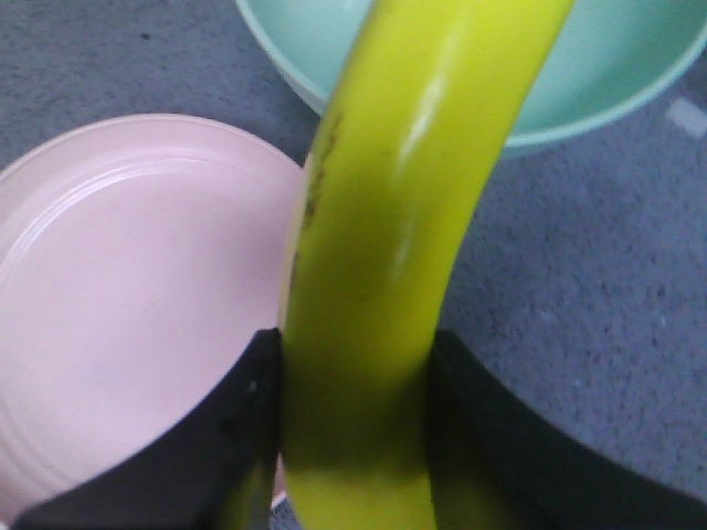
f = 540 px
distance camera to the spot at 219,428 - 7.9 centimetres.
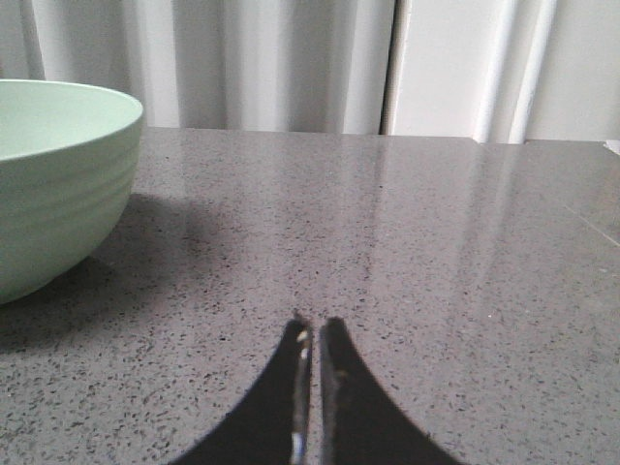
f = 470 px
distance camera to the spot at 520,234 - 38.6 centimetres.
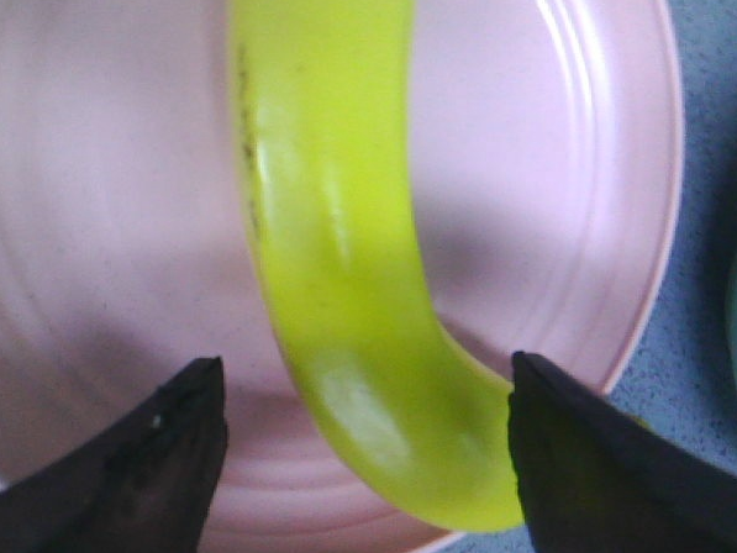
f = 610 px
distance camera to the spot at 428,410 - 12.7 centimetres.
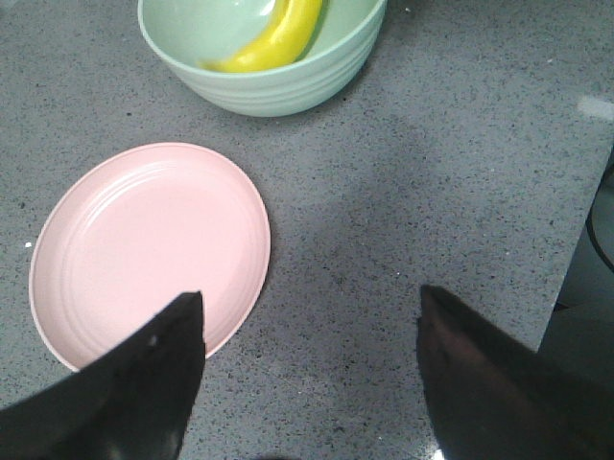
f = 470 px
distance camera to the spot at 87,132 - 45.8 centimetres.
